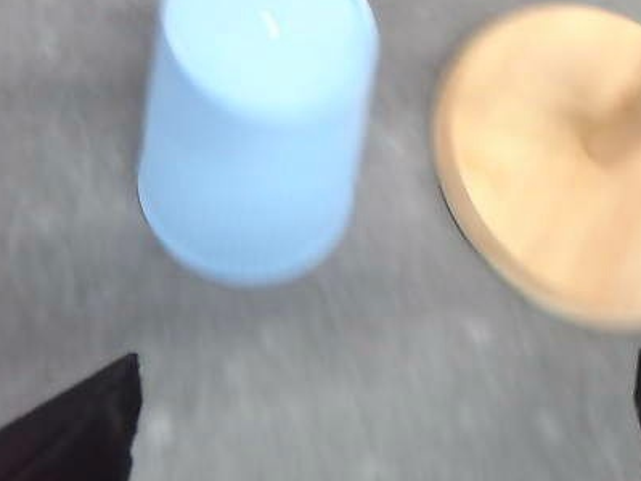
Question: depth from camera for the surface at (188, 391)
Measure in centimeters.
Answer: 27.4 cm.

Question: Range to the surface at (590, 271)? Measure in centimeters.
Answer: 29.7 cm.

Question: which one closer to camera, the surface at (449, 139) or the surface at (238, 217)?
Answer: The surface at (238, 217).

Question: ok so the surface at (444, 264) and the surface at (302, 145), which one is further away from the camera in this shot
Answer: The surface at (444, 264).

